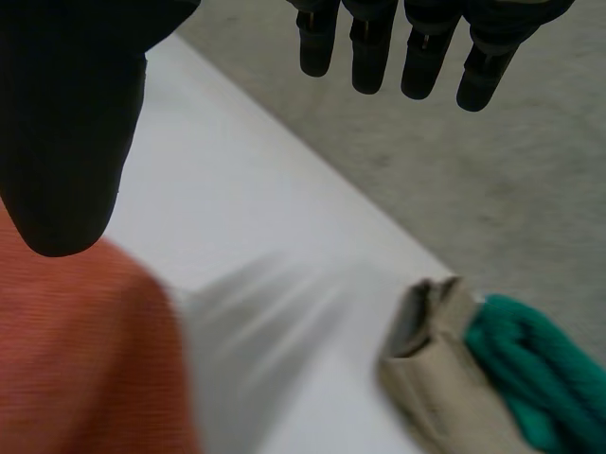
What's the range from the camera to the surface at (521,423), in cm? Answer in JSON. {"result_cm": 26.6}
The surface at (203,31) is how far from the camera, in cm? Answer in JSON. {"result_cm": 79.1}
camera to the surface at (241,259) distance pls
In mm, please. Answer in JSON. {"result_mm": 323}
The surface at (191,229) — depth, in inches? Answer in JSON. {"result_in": 12.5}
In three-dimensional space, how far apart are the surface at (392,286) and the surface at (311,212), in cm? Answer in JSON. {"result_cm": 13.8}
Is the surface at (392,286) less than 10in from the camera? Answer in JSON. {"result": false}
